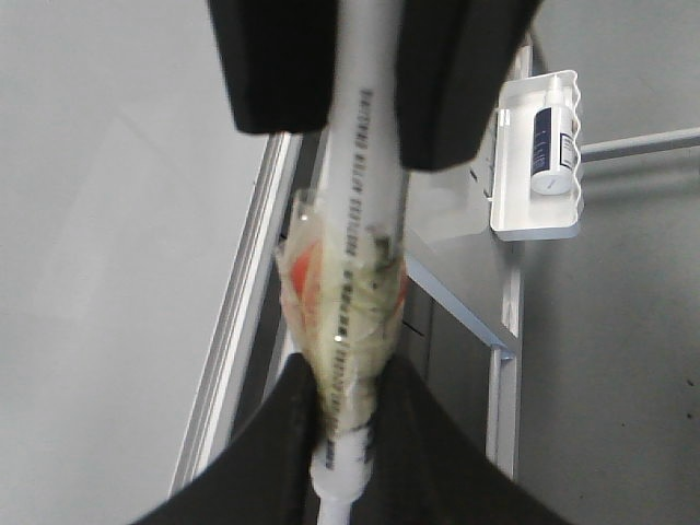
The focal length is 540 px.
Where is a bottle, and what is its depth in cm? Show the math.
Pixel: (552, 143)
Opposite edges: (534, 134), (572, 136)
Size in pixels = sqrt((572 - 534)**2 + (136 - 134)**2) = 38 px
Physical size ~ 3.8 cm
Distance = focal length * physical size / size in pixels = 540 * 3.8 / 38 = 54.0 cm
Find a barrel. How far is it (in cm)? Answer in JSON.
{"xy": [356, 219], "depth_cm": 8.7}
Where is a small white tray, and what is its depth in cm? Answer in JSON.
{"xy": [536, 209], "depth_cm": 55.3}
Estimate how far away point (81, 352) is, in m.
0.16
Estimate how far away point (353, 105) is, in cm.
7.8
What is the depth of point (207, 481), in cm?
6.9
